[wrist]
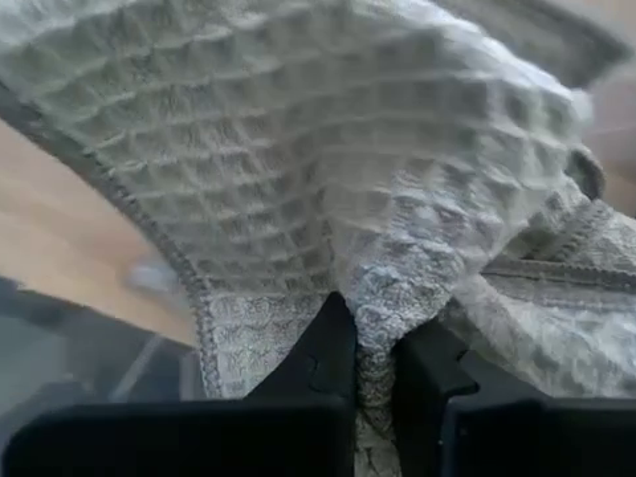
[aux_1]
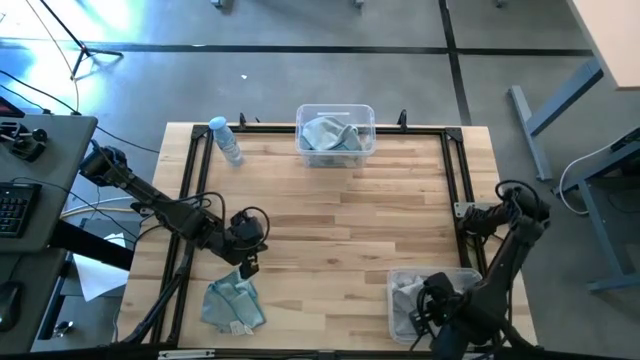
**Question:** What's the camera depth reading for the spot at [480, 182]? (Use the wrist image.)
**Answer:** It's about 8.6cm away.

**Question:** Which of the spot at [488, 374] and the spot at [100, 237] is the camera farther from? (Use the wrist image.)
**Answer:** The spot at [100, 237] is further away.

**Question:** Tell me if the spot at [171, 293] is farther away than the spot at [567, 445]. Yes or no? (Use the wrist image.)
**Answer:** yes

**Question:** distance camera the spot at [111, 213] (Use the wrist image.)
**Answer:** Approximately 23.5cm.

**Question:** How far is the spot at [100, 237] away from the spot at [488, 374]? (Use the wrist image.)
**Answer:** ~22.7cm

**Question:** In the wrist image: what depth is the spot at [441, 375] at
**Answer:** It's 6.4cm away.

